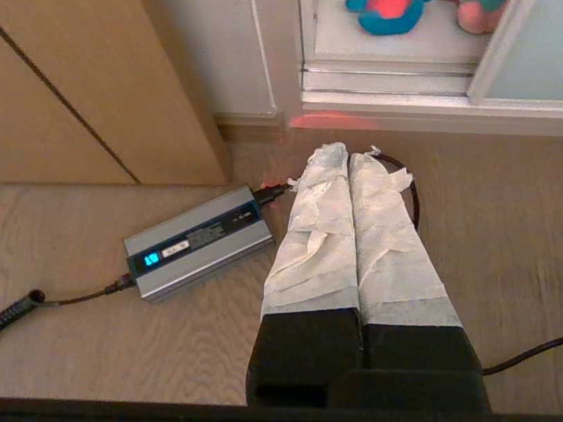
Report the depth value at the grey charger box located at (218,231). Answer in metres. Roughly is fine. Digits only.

0.72

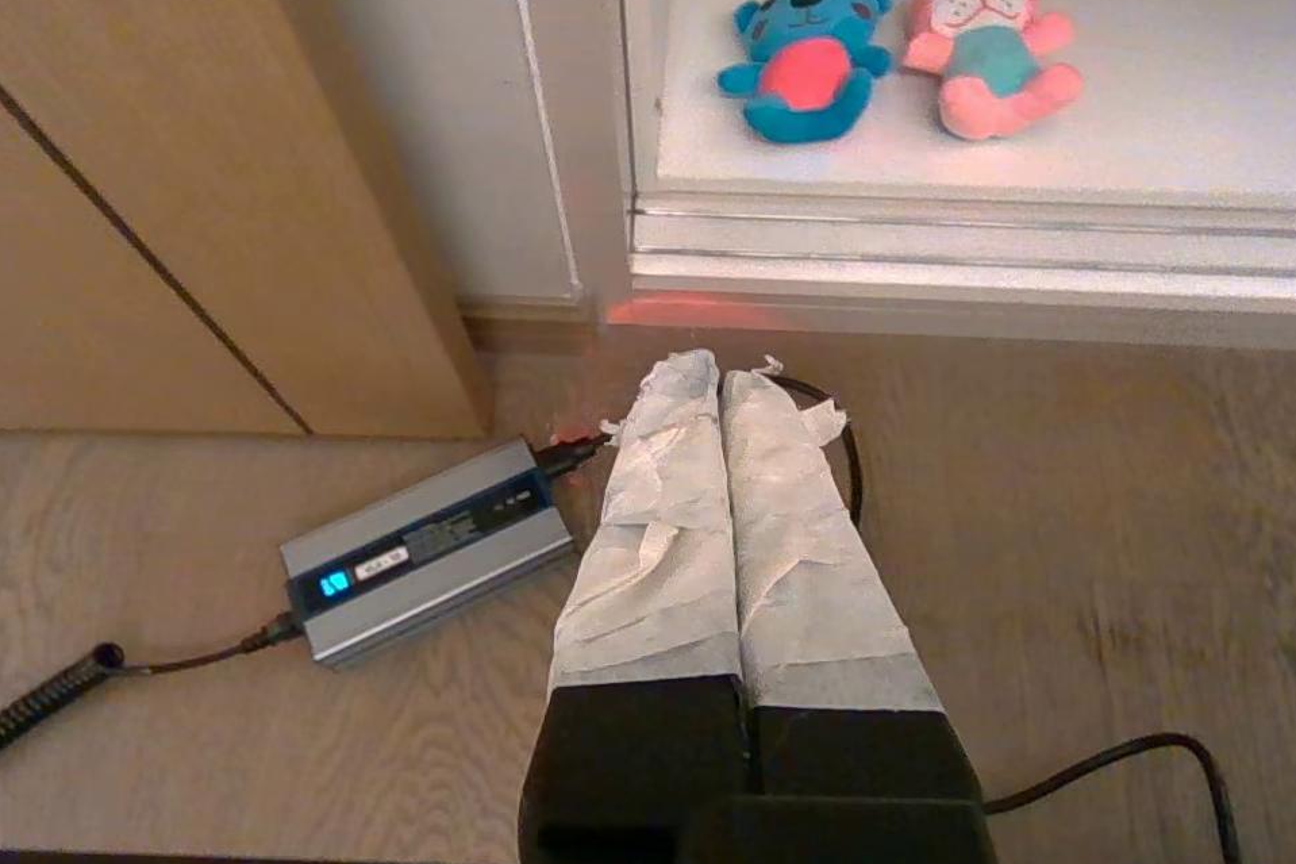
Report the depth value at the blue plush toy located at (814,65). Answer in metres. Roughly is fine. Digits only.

0.77

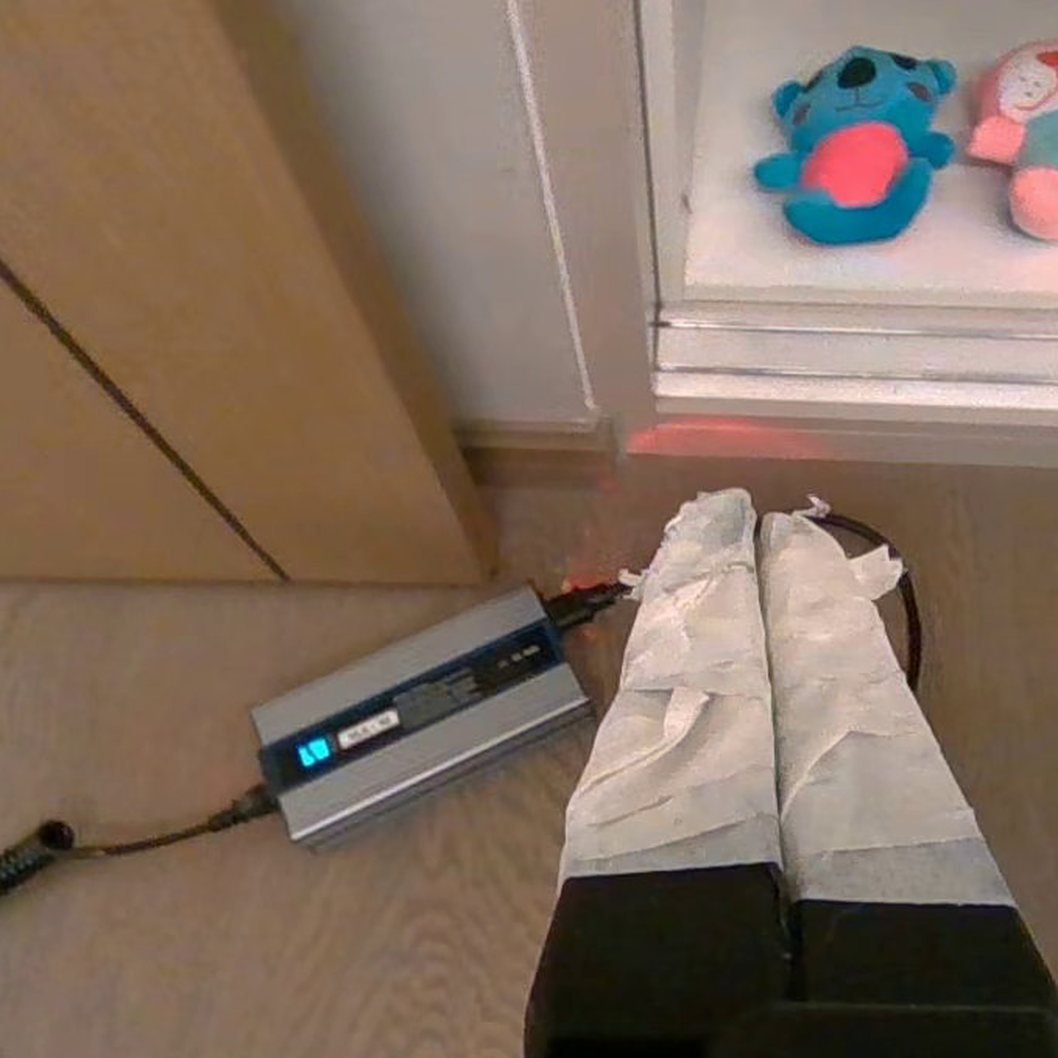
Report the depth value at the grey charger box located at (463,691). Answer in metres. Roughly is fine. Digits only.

0.72

